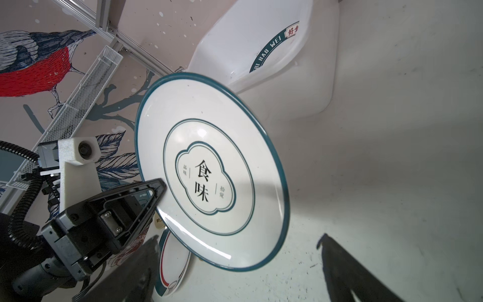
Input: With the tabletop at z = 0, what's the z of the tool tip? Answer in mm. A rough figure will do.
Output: The tips are 175 millimetres up.
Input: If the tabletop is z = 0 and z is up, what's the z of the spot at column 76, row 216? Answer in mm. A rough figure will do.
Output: Its height is 238 millimetres.
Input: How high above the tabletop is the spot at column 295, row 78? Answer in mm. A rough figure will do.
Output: Its height is 102 millimetres.
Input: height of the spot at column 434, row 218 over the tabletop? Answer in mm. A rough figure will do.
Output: It's 0 millimetres up.
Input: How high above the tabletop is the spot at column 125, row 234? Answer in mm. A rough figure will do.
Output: It's 188 millimetres up.
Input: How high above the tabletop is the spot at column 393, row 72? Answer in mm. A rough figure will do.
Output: Its height is 0 millimetres.
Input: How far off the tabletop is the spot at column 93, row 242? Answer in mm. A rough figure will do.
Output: It's 214 millimetres up.
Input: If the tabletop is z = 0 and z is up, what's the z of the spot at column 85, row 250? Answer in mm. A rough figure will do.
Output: Its height is 218 millimetres.
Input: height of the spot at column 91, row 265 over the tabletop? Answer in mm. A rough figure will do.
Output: It's 208 millimetres up.
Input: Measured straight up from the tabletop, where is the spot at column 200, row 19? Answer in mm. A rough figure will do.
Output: Its height is 179 millimetres.
